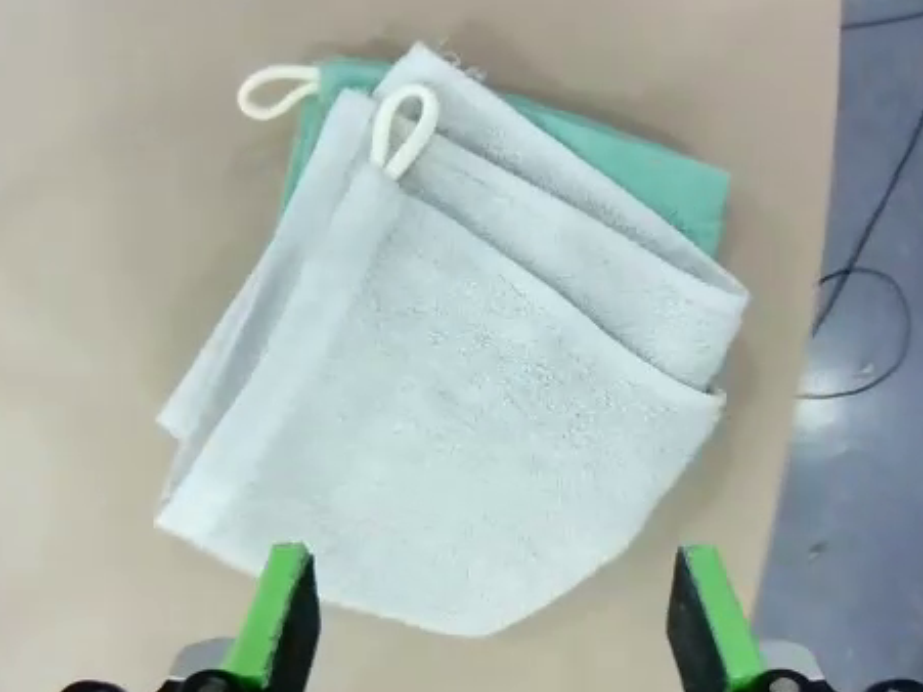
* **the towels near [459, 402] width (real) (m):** 0.17
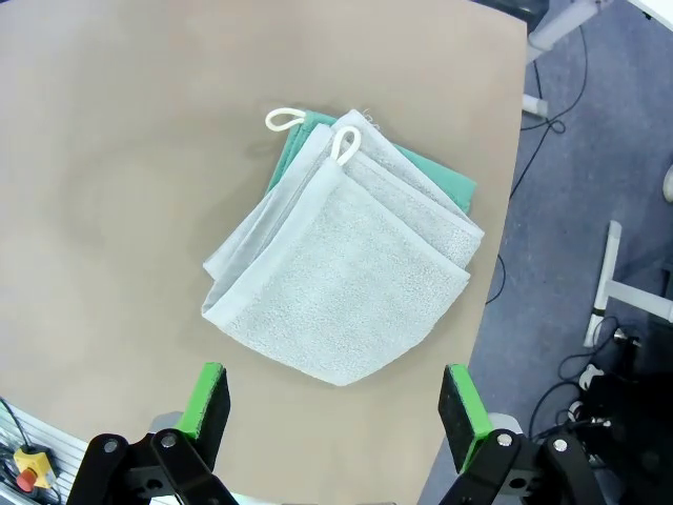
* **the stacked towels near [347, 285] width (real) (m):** 0.18
